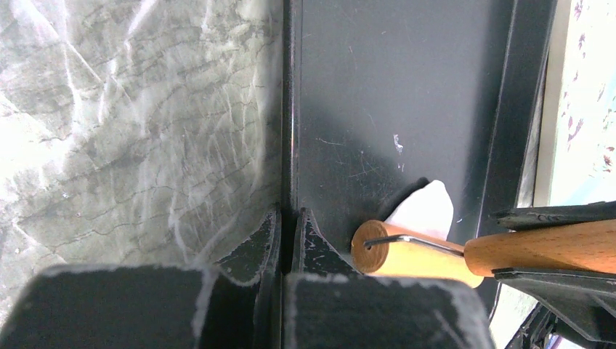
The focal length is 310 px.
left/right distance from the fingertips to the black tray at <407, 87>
0.067 m right
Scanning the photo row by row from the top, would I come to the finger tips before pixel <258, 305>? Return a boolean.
true
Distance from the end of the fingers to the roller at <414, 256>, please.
0.075 m
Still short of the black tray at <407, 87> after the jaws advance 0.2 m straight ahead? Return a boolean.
false
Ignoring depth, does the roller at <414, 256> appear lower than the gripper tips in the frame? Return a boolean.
true
